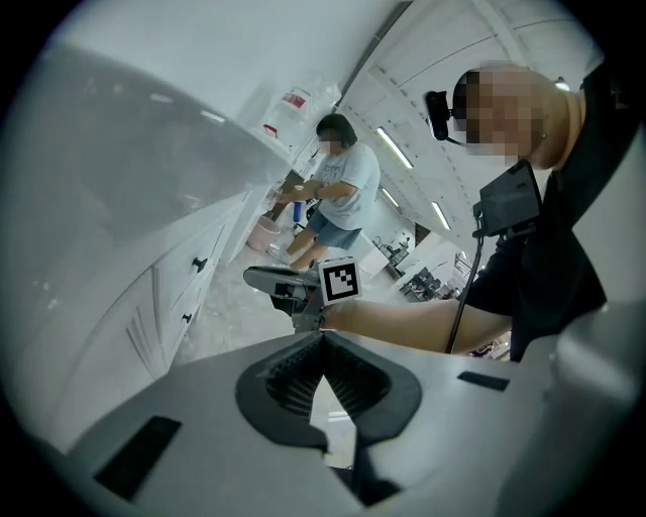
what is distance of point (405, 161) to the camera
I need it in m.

The depth is 2.957 metres.

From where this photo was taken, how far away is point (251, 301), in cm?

I'd estimate 96.7 centimetres.

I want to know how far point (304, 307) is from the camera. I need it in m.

About 0.246 metres from the camera.

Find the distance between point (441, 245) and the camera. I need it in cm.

Maybe 532.2 centimetres.

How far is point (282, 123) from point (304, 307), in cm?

About 91.3 centimetres, straight-line.

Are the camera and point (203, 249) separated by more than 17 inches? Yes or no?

no

